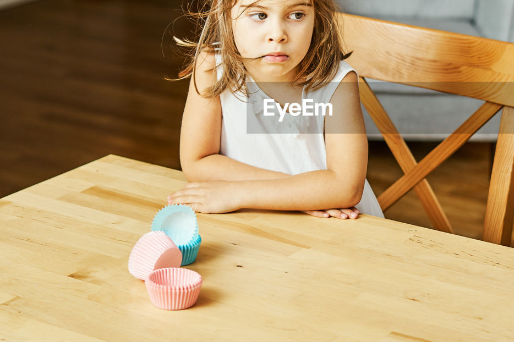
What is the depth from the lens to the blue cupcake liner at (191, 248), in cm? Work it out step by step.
Edge pixels: (199, 234), (181, 265)
Physical span across the line of sight ~ 5.1 cm
Apparent span = sqrt((199 - 181)**2 + (265 - 234)**2) = 36 px
Focal length ~ 1580 px
Depth = focal length * physical span / apparent span = 1580 * 5.1 / 36 = 223.8 cm
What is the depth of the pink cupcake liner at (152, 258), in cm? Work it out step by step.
Edge pixels: (128, 257), (182, 257)
Physical span across the line of sight ~ 7.5 cm
Apparent span = 182 - 128 = 54 px
Depth = focal length * physical span / apparent span = 1580 * 7.5 / 54 = 219.4 cm
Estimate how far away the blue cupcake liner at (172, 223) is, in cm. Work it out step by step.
Edge pixels: (151, 227), (198, 227)
Physical span across the line of sight ~ 6.9 cm
Apparent span = 198 - 151 = 47 px
Depth = focal length * physical span / apparent span = 1580 * 6.9 / 47 = 232.0 cm
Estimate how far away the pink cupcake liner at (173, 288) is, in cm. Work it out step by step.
Edge pixels: (144, 281), (202, 281)
Physical span across the line of sight ~ 7.9 cm
Apparent span = 202 - 144 = 58 px
Depth = focal length * physical span / apparent span = 1580 * 7.9 / 58 = 215.2 cm
